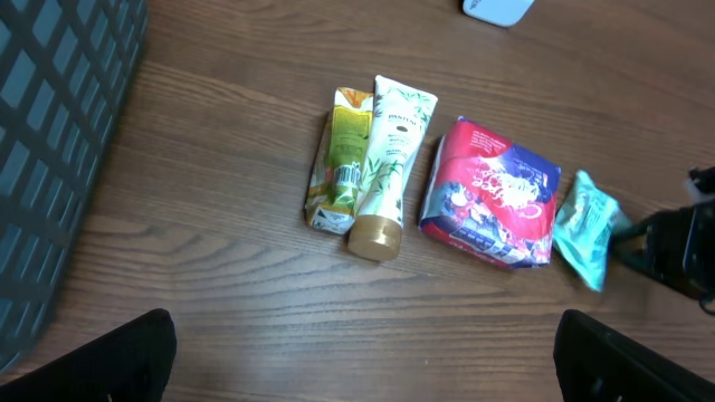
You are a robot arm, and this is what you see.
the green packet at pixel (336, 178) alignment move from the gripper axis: Left by 1.8 centimetres; down by 4.6 centimetres
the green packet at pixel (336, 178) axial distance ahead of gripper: 21.7 centimetres
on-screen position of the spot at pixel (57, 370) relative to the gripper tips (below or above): Below
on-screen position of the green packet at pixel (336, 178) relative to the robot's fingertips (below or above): Above
